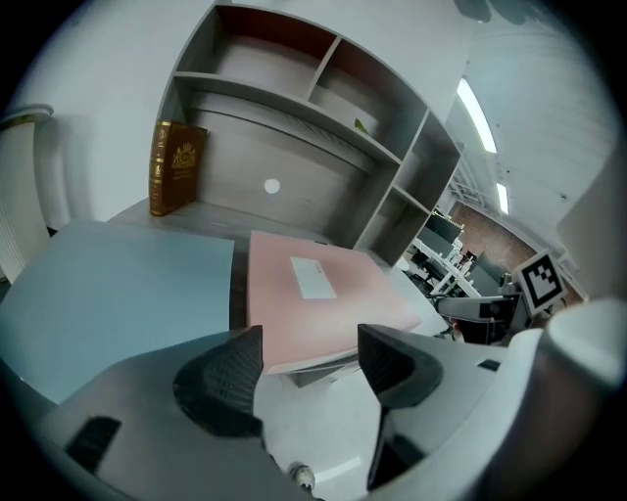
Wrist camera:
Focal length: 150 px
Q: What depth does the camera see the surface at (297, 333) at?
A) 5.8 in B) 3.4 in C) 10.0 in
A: A
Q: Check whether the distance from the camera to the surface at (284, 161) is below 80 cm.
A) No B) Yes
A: B
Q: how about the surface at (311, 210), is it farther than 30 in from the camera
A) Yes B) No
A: B
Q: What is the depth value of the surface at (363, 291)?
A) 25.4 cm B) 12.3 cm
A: A
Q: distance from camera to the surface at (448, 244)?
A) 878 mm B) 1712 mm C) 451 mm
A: B
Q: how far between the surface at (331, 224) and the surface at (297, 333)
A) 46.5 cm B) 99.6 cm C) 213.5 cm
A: A
